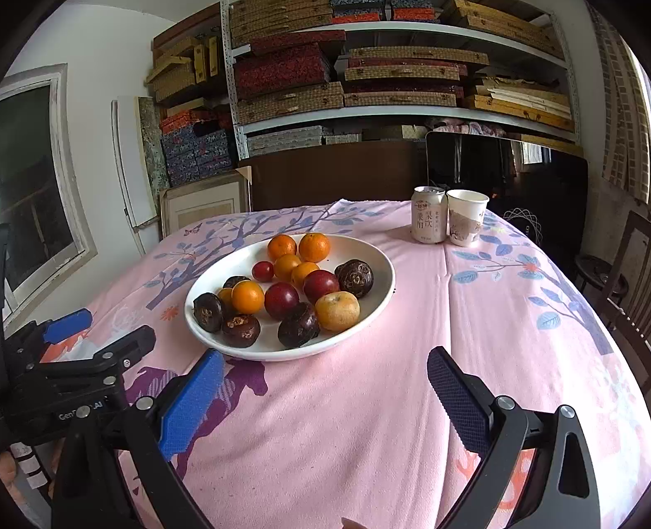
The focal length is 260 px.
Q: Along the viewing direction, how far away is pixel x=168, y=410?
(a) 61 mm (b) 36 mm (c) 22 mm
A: a
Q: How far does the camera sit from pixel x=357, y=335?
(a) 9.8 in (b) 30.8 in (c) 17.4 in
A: a
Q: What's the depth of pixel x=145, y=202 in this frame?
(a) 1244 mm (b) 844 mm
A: a
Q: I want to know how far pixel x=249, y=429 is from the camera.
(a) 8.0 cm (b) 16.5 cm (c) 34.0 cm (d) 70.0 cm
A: b
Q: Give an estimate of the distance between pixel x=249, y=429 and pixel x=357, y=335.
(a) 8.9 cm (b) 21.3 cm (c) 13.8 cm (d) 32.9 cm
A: c
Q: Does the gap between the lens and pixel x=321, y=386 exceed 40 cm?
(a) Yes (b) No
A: b
